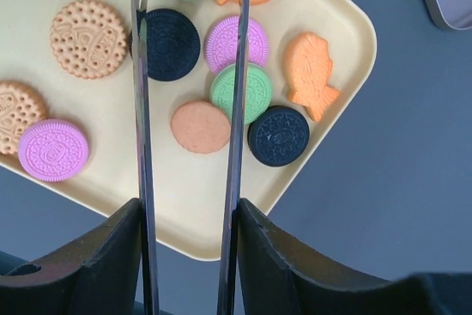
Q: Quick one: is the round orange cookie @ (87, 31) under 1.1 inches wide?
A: No
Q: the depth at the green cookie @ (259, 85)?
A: 9.1 inches
